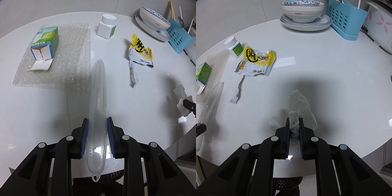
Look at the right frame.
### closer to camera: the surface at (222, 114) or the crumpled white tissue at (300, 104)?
the crumpled white tissue at (300, 104)

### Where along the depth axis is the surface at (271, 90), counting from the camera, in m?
0.188 m

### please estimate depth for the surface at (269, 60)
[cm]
19.9 cm

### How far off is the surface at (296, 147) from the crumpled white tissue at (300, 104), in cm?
8.2 cm

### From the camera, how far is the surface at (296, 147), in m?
0.149 m

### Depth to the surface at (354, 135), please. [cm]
14.5 cm

